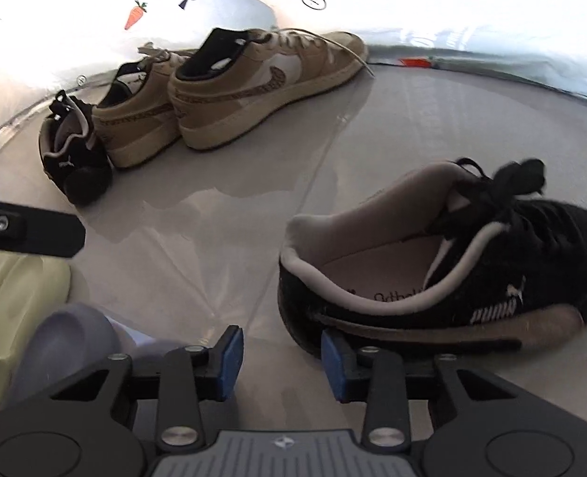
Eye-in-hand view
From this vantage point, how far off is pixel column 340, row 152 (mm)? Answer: ~299 mm
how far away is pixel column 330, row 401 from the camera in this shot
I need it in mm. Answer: ~178 mm
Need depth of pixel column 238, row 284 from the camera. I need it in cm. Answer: ~23.9 cm
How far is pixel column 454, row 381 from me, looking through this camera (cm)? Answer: ~7.2 cm
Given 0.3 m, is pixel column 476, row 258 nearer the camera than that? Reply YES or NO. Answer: YES
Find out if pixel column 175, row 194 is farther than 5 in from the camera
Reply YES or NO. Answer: YES
